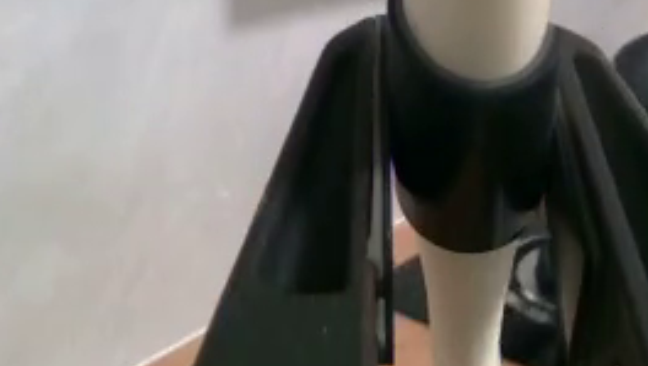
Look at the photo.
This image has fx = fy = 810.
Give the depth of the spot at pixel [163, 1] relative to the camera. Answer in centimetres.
73.0 centimetres, roughly.
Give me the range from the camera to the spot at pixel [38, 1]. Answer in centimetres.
I'd estimate 64.6 centimetres.
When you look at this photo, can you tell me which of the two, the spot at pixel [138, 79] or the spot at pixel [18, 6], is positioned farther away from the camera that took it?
The spot at pixel [138, 79] is the more distant one.
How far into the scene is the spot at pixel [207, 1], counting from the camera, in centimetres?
76.4 centimetres from the camera.
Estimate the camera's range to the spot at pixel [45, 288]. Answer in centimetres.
73.4 centimetres from the camera.
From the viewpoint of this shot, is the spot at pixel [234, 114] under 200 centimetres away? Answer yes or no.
yes
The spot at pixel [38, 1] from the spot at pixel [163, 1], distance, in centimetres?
About 11.9 centimetres apart.
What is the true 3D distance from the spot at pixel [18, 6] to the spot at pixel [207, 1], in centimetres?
Straight line: 18.4 centimetres.
